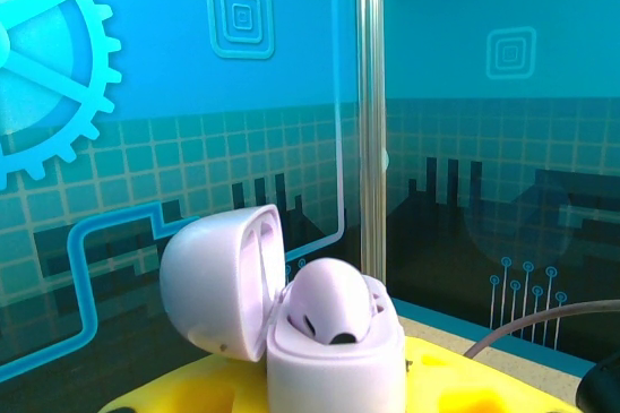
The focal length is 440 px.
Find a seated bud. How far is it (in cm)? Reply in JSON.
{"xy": [333, 304], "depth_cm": 6.0}
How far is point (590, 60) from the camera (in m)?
0.613
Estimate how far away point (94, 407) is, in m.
0.543
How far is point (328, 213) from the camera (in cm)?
83.3
